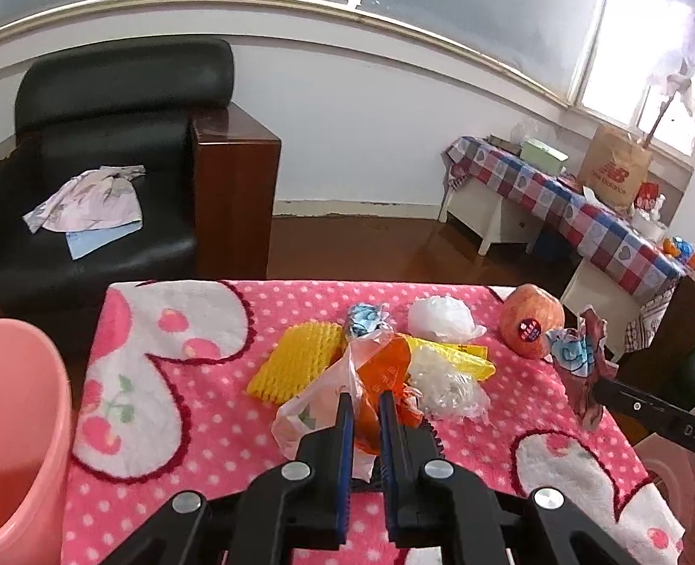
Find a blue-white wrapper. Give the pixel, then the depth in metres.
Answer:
[364,321], 0.289 metres

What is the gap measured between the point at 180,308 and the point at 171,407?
0.11 meters

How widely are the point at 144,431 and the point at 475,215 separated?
1808 mm

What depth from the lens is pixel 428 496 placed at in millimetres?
69

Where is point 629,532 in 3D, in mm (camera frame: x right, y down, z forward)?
(249, 216, 177)

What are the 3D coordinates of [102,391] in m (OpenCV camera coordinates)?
(-0.192, 0.079, 0.218)

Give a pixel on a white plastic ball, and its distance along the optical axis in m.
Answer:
[439, 318], 0.315 m

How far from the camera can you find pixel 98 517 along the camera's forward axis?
0.14 meters

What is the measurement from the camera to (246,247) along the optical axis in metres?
0.80

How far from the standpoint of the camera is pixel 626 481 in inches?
8.78

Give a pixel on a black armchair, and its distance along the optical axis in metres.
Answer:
[116,136], 0.873 metres

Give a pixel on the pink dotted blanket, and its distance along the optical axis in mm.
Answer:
(186,384), 254 mm

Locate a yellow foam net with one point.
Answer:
[295,361]

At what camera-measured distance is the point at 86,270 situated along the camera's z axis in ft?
1.93

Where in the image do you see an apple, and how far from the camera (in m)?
(531, 324), 0.334 m

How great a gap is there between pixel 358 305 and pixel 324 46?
4.359ft

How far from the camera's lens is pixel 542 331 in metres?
0.33

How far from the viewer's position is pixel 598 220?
3.606ft

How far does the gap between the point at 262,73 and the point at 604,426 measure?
147.4 centimetres

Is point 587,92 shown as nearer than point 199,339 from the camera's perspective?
No

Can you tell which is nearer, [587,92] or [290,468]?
[290,468]

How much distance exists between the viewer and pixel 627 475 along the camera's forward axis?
0.748 feet

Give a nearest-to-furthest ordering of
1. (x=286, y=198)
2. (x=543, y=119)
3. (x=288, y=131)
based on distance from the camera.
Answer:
(x=288, y=131), (x=286, y=198), (x=543, y=119)
